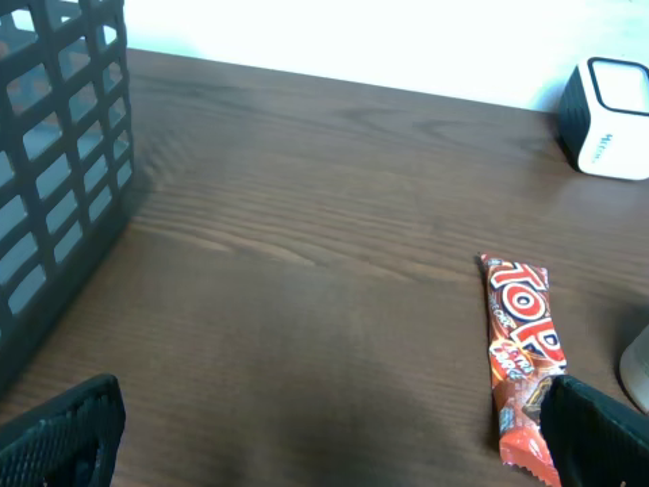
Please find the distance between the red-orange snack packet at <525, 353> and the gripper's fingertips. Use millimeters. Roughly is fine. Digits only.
214

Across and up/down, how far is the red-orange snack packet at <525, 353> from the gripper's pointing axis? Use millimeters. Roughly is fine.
right 121, then down 106

